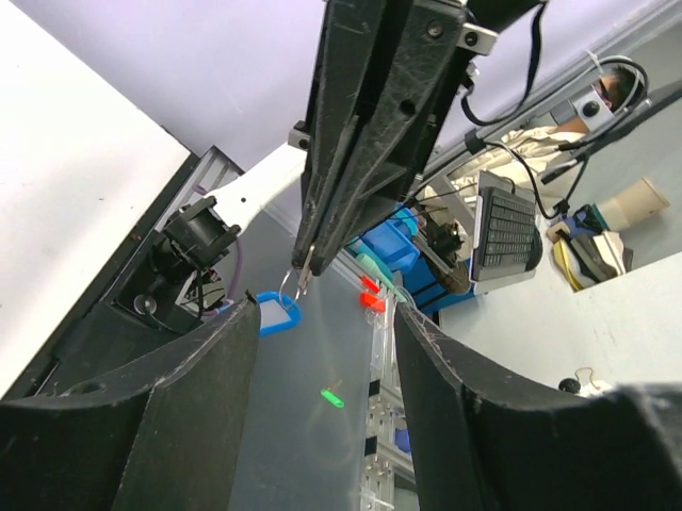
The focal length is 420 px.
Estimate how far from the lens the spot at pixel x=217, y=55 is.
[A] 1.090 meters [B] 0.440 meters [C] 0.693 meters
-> [C]
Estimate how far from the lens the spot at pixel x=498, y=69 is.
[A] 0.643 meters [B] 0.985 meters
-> [A]
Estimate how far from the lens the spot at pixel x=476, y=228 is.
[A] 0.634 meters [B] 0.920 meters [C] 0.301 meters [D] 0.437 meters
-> [A]
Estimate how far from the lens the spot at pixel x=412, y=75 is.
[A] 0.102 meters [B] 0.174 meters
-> [B]
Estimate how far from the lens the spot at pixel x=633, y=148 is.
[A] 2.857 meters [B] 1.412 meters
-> [A]
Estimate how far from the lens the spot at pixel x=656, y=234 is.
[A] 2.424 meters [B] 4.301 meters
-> [A]
